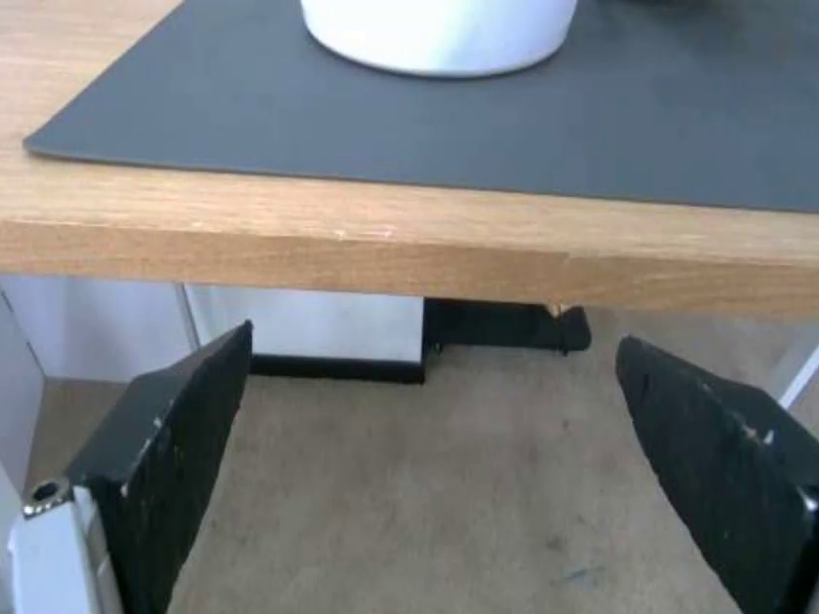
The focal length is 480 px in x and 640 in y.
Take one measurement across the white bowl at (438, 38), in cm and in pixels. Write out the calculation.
True span: about 15.9 cm
Edges: (316, 38), (564, 38)
Span in the image = 564 - 316 = 248 px
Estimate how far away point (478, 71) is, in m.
0.282
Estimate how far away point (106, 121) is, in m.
0.245
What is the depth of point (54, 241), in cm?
20.0
